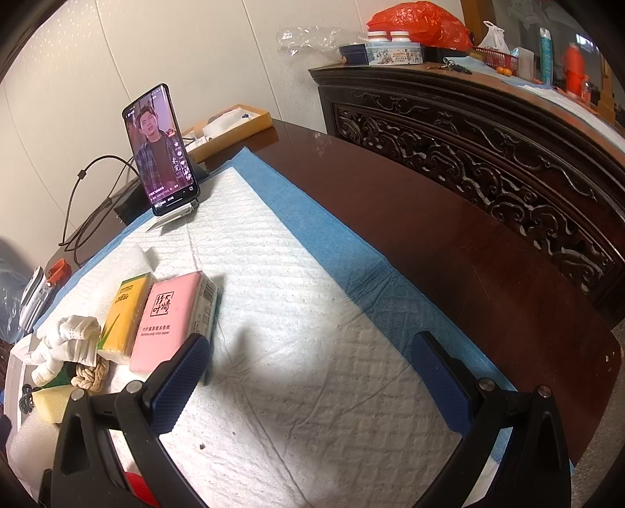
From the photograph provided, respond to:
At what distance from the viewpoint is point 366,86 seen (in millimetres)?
453

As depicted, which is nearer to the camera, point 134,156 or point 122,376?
point 122,376

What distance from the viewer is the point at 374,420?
94 millimetres

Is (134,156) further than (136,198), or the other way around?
(136,198)

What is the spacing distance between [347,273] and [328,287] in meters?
0.015

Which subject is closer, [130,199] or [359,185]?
[359,185]

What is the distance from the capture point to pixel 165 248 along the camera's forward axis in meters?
0.226

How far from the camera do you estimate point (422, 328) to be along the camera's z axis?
0.386ft

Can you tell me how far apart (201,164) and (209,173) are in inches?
1.74

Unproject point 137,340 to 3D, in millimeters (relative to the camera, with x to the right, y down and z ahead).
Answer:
(-113, 49, 123)

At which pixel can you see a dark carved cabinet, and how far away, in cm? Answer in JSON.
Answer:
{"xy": [488, 156], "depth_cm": 30.0}

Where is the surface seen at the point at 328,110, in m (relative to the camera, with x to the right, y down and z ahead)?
(0.060, -0.501, 0.667)

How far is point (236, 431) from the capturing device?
103 millimetres

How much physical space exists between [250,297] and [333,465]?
11.6cm

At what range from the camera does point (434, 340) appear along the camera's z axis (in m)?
0.093

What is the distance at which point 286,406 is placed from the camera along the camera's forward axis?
10.8 cm

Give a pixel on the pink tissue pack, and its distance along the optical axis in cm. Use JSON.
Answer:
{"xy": [168, 320], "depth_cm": 12.5}

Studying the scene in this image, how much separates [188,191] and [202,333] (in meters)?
0.188

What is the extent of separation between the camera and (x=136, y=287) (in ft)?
0.507
